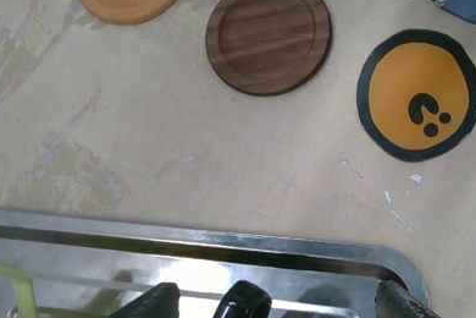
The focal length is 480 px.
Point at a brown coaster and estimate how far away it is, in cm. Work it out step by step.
Pixel: (267, 38)
Opposite edges: (206, 35), (331, 35)
Span in the image = 331 - 206 = 125 px
Real span: about 8.9 cm
Distance = focal length * real span / span in the image = 480 * 8.9 / 125 = 34.2 cm
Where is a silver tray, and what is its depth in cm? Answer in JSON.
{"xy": [89, 264], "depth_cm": 32.9}
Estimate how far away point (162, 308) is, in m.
0.130
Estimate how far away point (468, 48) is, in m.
0.319
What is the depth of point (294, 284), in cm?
30.9
